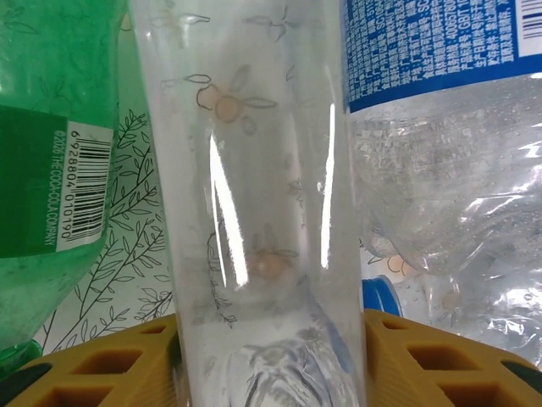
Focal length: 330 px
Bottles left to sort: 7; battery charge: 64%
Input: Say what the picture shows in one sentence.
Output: A gripper with yellow-orange fingers is around a clear plastic bottle, with a green bottle to the left and a clear bottle with a blue label to the right.
Input: I need to know: is the blue-labelled bottle near (x=441, y=50) over 30 millimetres from the camera? (Y/N)
Output: Y
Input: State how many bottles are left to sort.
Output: 7 bottles
Input: How far does the blue-labelled bottle near (x=441, y=50) sit from point (x=158, y=203)? Use a full sentence.
Output: Point (x=158, y=203) and the blue-labelled bottle near (x=441, y=50) sit about 100 millimetres from each other.
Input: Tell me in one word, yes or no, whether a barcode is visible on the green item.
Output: Yes
Input: How far would I have to move to get from point (x=419, y=67) to point (x=365, y=255) in a straight line? Use a full sentence.
Output: Measured point to point, point (x=419, y=67) and point (x=365, y=255) are 78 millimetres apart.
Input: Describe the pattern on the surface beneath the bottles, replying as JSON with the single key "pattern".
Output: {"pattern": "flowers and leafy sprigs"}
